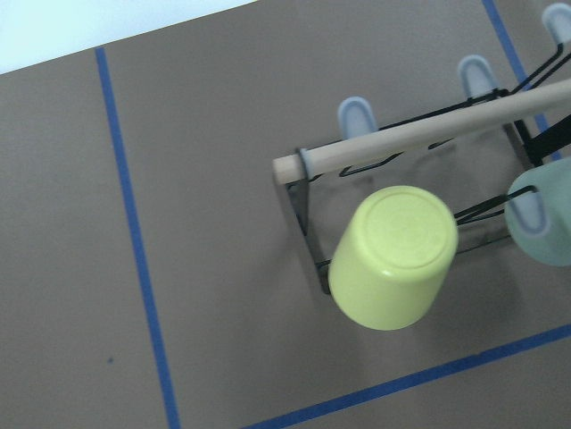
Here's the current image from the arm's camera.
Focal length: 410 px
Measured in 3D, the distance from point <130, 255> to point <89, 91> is 17.6 cm.
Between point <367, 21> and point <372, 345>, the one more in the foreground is point <372, 345>.
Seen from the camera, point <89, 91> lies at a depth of 42.2 cm.
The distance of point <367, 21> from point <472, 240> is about 24.4 cm.
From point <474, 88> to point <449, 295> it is 20.1 cm.
